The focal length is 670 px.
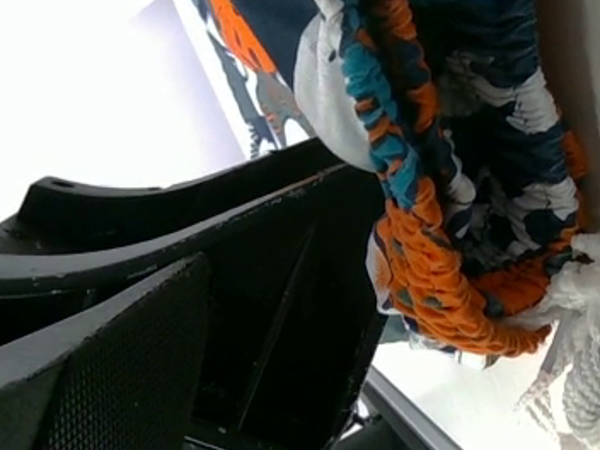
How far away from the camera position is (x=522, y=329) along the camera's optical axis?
0.118m

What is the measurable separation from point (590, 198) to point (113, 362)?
87 millimetres

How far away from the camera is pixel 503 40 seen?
0.098 meters

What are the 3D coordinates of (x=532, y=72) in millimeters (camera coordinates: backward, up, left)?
(-102, 24, -37)

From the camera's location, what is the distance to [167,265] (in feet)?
0.477

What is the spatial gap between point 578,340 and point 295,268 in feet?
0.213

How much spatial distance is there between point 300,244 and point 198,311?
28mm

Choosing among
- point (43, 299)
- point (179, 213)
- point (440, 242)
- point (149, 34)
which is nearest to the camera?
point (440, 242)

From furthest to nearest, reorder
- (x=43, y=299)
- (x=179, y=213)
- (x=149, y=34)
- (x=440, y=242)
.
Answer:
(x=149, y=34), (x=179, y=213), (x=43, y=299), (x=440, y=242)

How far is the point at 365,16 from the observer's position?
98 millimetres

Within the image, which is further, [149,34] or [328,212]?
[149,34]

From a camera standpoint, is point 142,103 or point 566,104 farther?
point 142,103

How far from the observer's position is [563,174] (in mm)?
107

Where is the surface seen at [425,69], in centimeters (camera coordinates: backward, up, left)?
(-10.2, 2.4, -1.9)

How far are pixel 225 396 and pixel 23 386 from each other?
0.076 m

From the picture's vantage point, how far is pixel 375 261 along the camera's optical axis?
133 mm

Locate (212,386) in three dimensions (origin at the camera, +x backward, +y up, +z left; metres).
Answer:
(-0.153, -0.036, 0.019)

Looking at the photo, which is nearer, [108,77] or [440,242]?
[440,242]

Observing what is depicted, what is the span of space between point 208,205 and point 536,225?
0.123 meters

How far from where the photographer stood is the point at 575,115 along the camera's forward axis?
0.114m

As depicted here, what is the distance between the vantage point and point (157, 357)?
11.7 centimetres

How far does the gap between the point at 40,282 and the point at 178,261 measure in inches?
1.05

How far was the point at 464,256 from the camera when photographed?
121 mm
